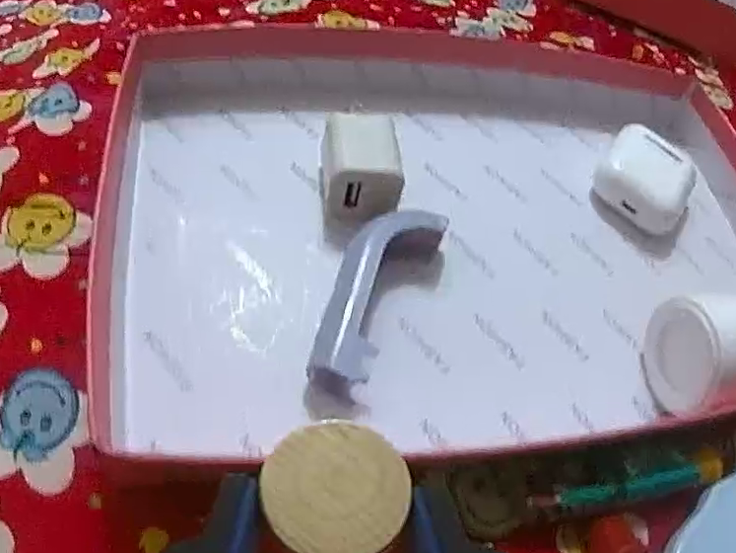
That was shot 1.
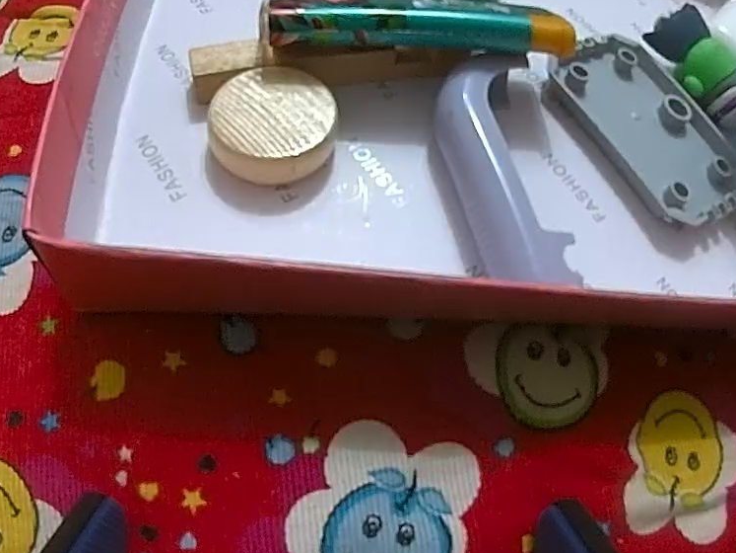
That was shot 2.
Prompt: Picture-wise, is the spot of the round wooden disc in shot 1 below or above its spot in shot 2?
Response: below

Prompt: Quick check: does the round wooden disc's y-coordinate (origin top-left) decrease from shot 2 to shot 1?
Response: no

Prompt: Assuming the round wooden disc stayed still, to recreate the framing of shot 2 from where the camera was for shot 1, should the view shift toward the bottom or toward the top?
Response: toward the bottom

